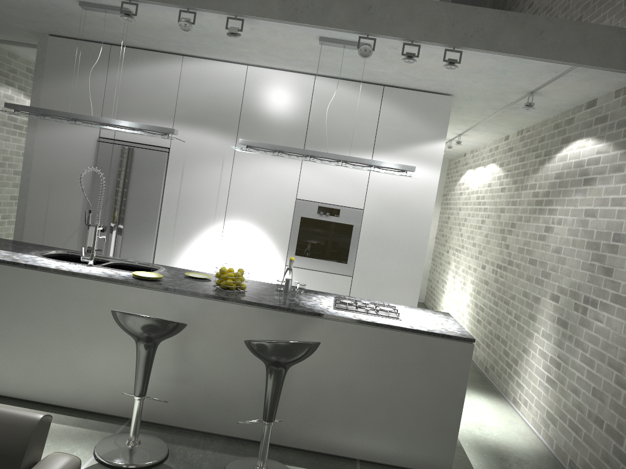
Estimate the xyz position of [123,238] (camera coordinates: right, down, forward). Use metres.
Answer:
(-1.97, 0.04, 5.63)

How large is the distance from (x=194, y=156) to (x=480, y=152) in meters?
4.90

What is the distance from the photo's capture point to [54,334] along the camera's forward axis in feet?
12.5

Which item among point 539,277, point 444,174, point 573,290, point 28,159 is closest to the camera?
point 573,290

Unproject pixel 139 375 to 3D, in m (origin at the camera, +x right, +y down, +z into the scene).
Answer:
(-1.06, 0.86, 3.30)

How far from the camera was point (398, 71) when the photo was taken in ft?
16.1

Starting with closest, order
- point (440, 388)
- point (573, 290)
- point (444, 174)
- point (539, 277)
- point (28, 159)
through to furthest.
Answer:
1. point (440, 388)
2. point (573, 290)
3. point (539, 277)
4. point (28, 159)
5. point (444, 174)

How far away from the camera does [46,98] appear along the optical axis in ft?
18.5

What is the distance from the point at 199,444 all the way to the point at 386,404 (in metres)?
1.28

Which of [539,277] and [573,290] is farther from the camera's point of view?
[539,277]

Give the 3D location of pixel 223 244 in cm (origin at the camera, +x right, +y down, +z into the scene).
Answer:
(-93, 10, 563)

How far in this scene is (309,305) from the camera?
3.91 meters

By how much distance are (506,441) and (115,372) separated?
3.18m

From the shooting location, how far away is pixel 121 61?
5577 millimetres

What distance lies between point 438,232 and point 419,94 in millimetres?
5838

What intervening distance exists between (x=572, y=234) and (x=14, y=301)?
14.7ft

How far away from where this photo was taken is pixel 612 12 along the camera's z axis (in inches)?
183

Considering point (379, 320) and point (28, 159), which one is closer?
point (379, 320)

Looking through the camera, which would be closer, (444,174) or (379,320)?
(379,320)

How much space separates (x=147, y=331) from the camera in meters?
3.13

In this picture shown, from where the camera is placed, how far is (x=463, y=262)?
847 centimetres

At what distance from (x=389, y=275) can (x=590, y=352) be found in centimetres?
202

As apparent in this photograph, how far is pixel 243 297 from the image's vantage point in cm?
380
